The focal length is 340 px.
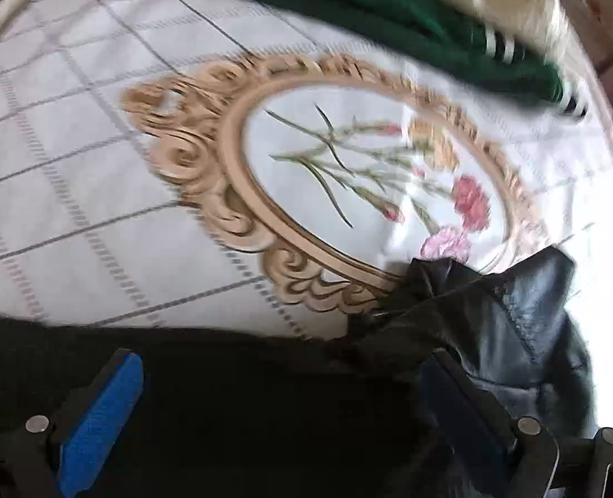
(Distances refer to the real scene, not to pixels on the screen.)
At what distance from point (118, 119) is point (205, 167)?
7.6cm

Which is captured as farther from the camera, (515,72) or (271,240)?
(515,72)

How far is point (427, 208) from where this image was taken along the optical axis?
0.24 m

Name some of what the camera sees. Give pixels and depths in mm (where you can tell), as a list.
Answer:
- folded green garment [388,12]: 252 mm
- patterned bedspread [52,164]: 178 mm
- black garment [232,431]

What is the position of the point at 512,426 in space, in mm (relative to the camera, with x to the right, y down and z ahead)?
(54, 45, 67)

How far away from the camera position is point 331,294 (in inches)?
8.03

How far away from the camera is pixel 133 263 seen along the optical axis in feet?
0.58

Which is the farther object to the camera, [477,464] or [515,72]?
[515,72]

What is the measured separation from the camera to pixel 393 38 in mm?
271

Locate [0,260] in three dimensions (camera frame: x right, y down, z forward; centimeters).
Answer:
(-19.9, 0.8, 15.5)

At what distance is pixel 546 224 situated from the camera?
0.28m

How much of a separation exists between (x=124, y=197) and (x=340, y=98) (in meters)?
0.17

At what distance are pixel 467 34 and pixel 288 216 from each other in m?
0.26

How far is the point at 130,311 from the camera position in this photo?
0.552 ft

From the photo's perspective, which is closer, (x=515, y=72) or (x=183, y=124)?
(x=183, y=124)

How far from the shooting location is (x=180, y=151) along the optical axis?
0.20 m

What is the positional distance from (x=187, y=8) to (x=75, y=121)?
0.478 ft

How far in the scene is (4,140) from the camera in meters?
0.17
